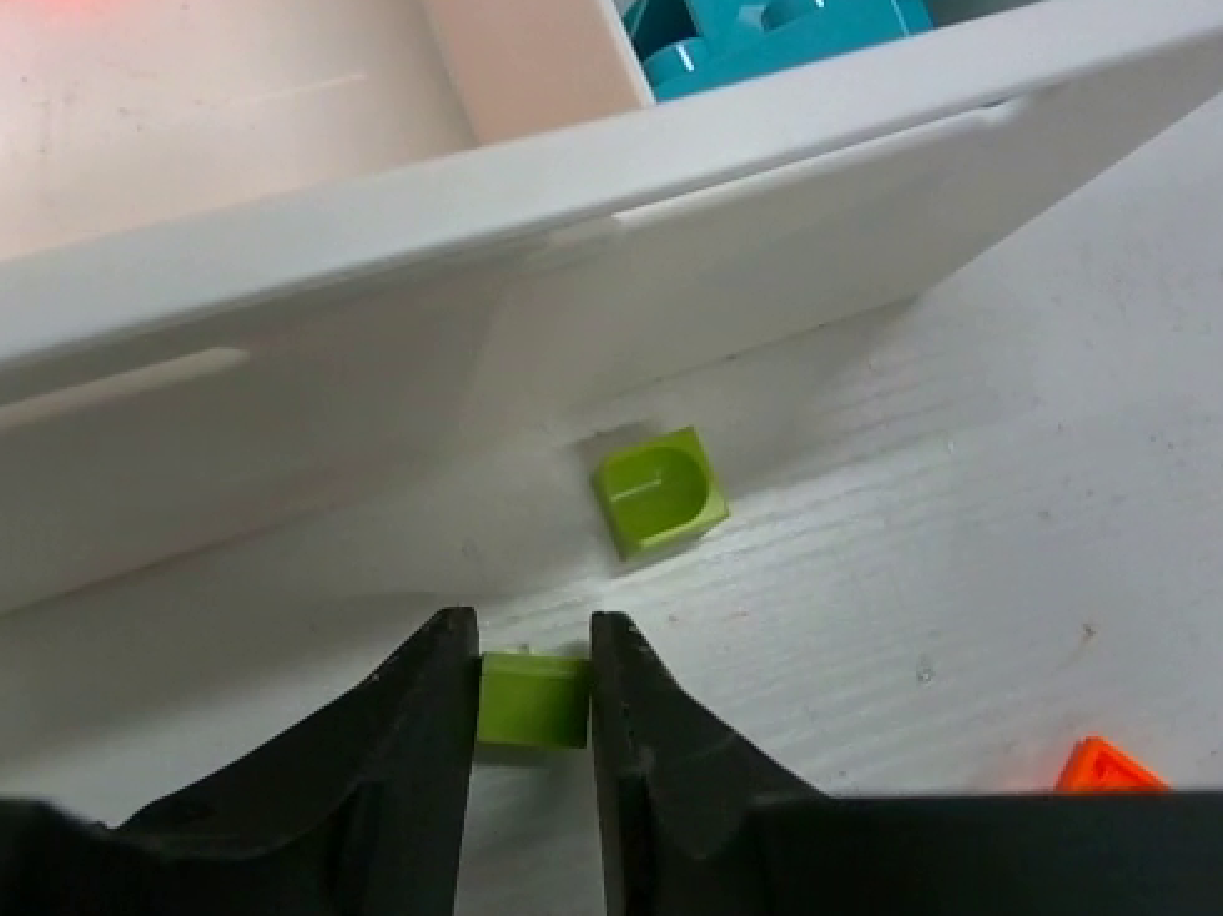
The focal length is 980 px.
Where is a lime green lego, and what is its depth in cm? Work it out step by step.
Pixel: (660, 492)
Endpoints: (605, 513), (713, 474)
Apparent span = √((713 - 605)² + (513 - 474)²) = 115 px
True span ≈ 1.8 cm
Distance = focal length · true span / apparent span = 980 · 1.8 / 115 = 15.3 cm
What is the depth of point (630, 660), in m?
0.118
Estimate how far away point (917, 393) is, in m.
0.177
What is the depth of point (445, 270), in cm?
7.8
